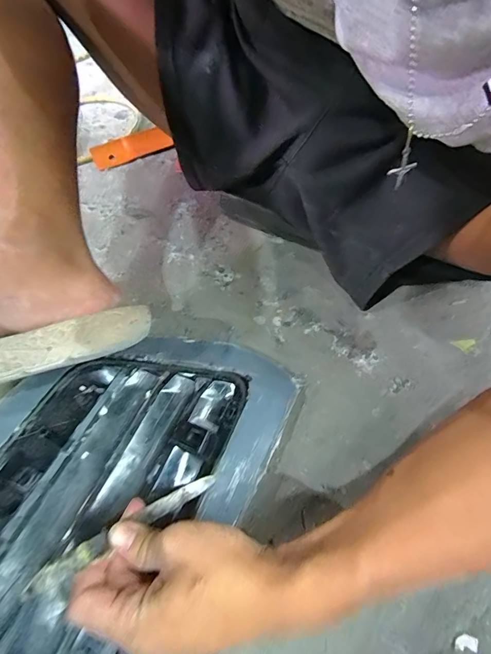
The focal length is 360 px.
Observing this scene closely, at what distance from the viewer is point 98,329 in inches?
12.04

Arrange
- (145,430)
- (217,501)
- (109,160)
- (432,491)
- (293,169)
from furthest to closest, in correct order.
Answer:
(109,160) → (293,169) → (145,430) → (217,501) → (432,491)

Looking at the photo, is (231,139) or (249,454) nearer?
(249,454)

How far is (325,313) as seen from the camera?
422 mm

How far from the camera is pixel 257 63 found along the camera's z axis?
362mm

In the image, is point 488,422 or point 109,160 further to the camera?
point 109,160

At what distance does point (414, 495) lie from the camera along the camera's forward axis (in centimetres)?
20.8

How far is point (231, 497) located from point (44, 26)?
46.8 centimetres

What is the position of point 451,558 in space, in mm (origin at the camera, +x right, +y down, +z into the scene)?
(110, 123, 192)

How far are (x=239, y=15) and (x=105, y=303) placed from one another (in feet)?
1.035

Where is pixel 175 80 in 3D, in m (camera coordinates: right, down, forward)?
(-0.073, -0.258, 0.375)

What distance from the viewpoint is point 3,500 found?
12.67 inches

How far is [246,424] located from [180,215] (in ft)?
1.073

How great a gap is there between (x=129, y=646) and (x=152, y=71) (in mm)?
491

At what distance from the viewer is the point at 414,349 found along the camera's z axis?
15.60 inches

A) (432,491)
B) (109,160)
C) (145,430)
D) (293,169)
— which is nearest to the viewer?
(432,491)

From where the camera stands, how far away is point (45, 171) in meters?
0.337

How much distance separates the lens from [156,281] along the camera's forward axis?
0.461 meters

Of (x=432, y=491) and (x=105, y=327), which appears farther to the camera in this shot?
(x=105, y=327)

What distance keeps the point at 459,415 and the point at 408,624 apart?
0.594 feet

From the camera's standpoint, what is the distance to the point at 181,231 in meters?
0.504

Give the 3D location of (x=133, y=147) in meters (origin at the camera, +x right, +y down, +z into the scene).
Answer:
(-0.182, -0.293, 0.585)

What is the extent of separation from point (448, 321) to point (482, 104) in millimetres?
274
